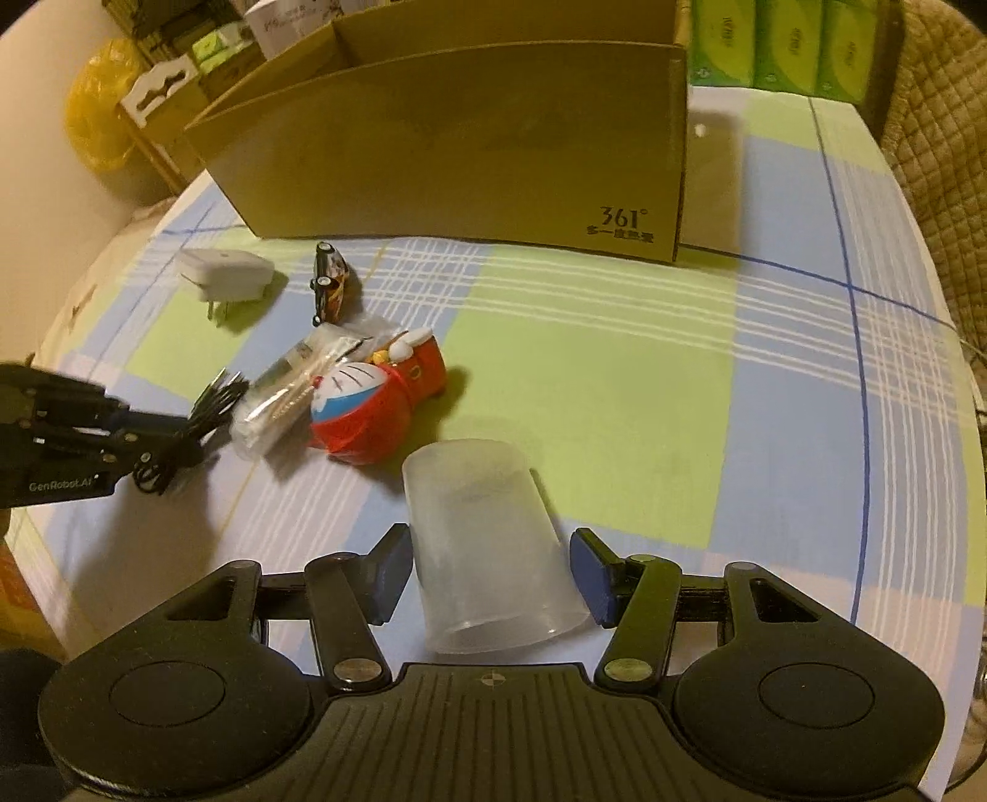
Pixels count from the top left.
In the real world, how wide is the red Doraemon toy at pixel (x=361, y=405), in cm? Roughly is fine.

I'd estimate 4 cm.

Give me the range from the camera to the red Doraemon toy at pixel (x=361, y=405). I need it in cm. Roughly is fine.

Depth: 18 cm.

